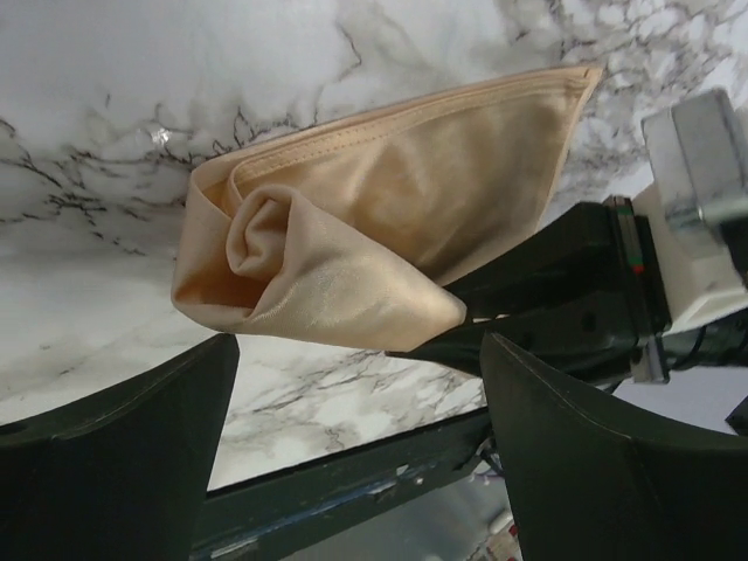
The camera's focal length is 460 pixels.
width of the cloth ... 10.3 cm
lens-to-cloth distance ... 13.7 cm
